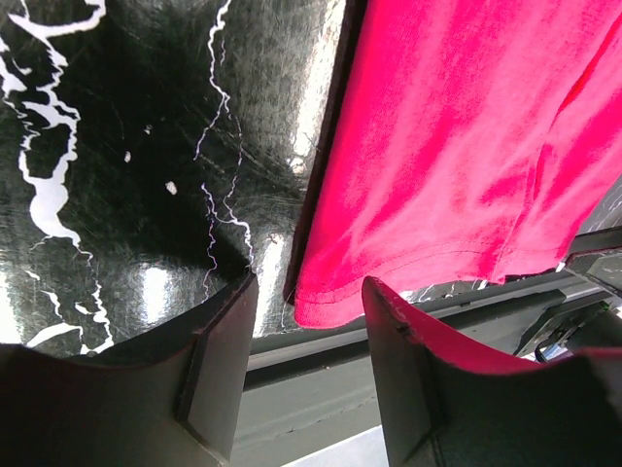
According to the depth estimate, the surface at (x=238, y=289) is 0.13 m from the camera.
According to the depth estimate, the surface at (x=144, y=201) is 0.11 m from the camera.
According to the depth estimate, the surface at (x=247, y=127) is 0.11 m from the camera.
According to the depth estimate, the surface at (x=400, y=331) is 0.09 m from the camera.
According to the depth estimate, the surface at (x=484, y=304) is 0.31 m from the camera.
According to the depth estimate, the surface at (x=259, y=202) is 0.13 m from the camera.
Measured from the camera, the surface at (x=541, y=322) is 0.37 m away.
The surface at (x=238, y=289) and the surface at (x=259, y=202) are 0.03 m apart.
